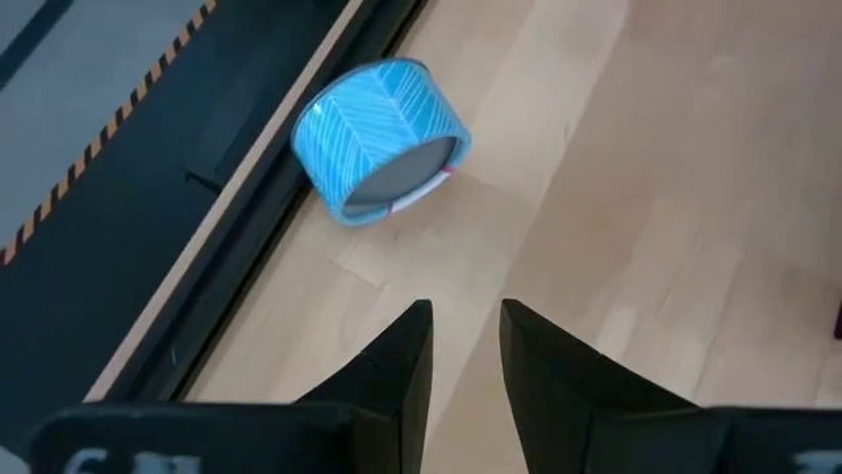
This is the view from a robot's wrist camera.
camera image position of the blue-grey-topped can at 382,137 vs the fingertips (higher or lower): higher
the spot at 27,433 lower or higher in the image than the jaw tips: lower
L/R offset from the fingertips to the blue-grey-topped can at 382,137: left: 24 millimetres
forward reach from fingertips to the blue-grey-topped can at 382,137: 46 millimetres
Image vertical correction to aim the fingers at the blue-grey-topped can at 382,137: up
